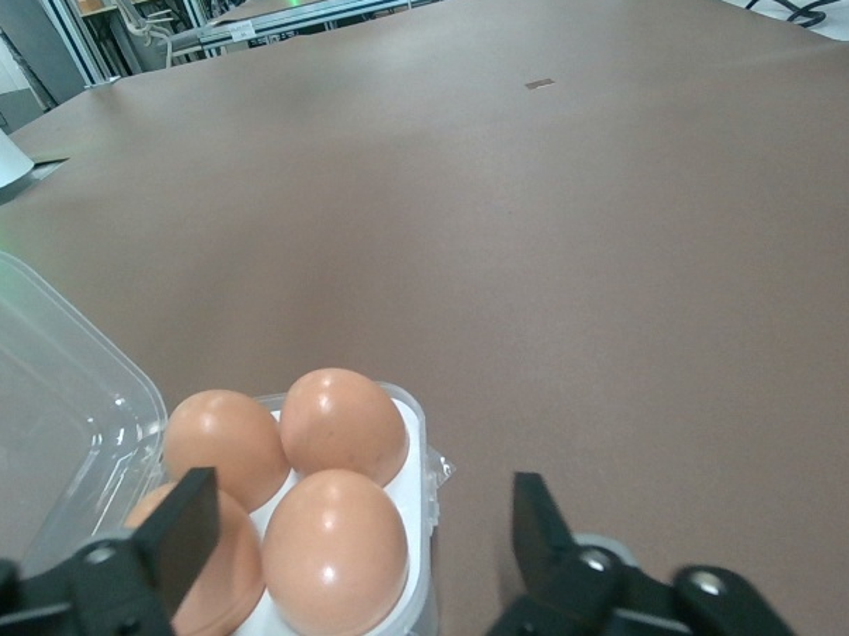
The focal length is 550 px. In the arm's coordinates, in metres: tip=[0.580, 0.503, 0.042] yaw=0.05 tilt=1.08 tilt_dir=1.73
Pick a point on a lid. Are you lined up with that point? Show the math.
Lid: at (37, 382)
Where the gripper would land if lowered straight down: (370, 498)
Error right in the image: about -0.118 m
Error up in the image: about 0.045 m
Image right, in the arm's axes = (cos(yaw), sin(yaw)) = (cos(0.05), sin(0.05)) = (0.999, 0.050)
Image up, in the arm's axes = (-sin(yaw), cos(yaw)) = (-0.050, 0.999)
Move = error right * image right + error up * image up = -0.118 * (0.999, 0.050) + 0.045 * (-0.050, 0.999) = (-0.120, 0.039) m
New position = tip + move = (0.580, 0.503) + (-0.120, 0.039) = (0.460, 0.542) m
Length of the move = sqrt((-0.120)^2 + 0.039^2) = 0.126 m
Lined up (within 0.02 m)? 0.126 >= 0.02, so no
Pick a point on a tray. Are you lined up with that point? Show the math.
Tray: at (427, 484)
Where the gripper would land if lowered straight down: (370, 498)
Error right in the image: about 0.016 m
Error up in the image: about 0.010 m
Image right, in the arm's axes = (cos(yaw), sin(yaw)) = (cos(0.05), sin(0.05)) = (0.999, 0.050)
Image up, in the arm's axes = (-sin(yaw), cos(yaw)) = (-0.050, 0.999)
Move = error right * image right + error up * image up = 0.016 * (0.999, 0.050) + 0.010 * (-0.050, 0.999) = (0.015, 0.011) m
New position = tip + move = (0.580, 0.503) + (0.015, 0.011) = (0.595, 0.514) m
Length of the move = sqrt(0.015^2 + 0.011^2) = 0.019 m
Lined up (within 0.02 m)? 0.019 < 0.02, so yes
